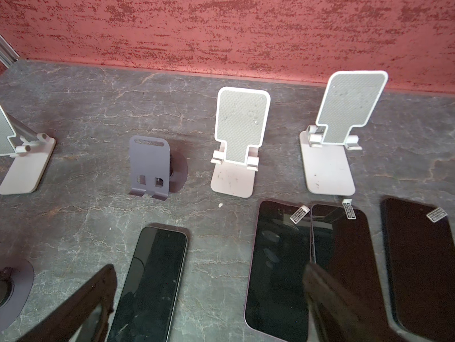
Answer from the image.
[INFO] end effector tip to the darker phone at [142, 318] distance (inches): 7.6
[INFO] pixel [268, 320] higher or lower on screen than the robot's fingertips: lower
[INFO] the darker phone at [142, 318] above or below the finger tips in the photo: below
